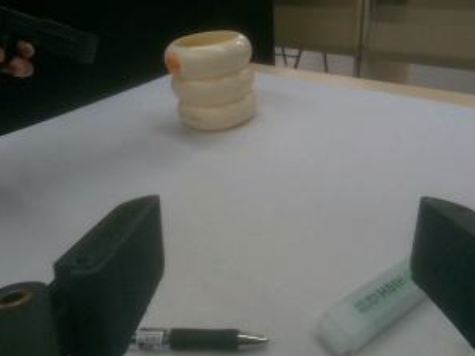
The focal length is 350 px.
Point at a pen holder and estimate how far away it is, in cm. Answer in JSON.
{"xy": [207, 58], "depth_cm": 37.5}
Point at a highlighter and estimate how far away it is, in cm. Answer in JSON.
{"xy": [354, 321], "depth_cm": 18.1}
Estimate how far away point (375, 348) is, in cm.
18.4
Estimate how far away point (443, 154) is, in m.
0.334
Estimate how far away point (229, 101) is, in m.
0.407
